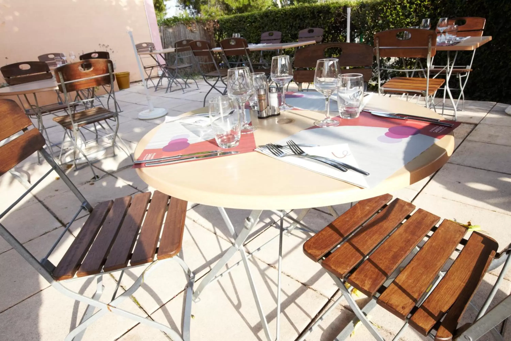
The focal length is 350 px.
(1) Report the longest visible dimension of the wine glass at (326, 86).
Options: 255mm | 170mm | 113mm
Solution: 170mm
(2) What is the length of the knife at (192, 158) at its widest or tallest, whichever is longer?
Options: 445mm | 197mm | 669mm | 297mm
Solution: 197mm
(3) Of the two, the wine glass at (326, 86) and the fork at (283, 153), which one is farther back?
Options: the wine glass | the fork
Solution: the wine glass
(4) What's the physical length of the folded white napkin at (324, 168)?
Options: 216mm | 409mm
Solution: 216mm
